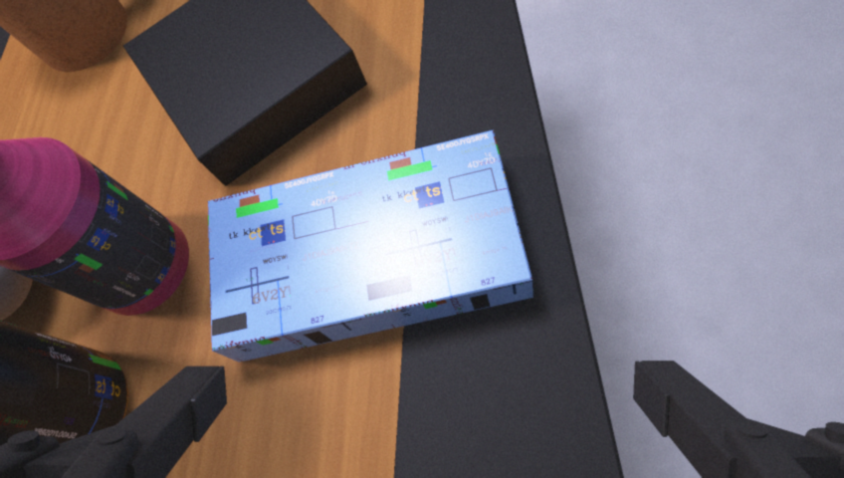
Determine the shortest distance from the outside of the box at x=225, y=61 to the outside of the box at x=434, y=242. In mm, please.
26
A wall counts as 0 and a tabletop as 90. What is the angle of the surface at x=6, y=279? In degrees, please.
1
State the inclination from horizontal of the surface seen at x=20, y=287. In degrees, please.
71
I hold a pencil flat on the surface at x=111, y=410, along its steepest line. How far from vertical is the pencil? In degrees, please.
0
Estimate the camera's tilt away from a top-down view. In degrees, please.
25
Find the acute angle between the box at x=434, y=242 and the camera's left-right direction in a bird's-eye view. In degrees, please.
10
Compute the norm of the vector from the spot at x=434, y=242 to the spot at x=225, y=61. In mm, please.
181
